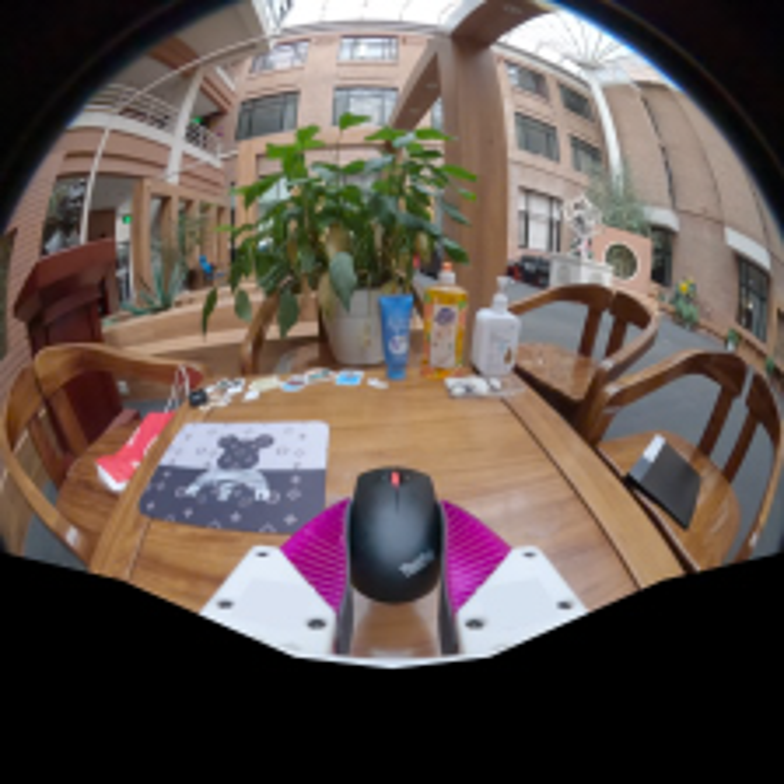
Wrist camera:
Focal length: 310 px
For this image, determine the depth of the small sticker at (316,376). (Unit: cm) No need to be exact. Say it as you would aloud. sixty centimetres
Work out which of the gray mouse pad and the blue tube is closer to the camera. the gray mouse pad
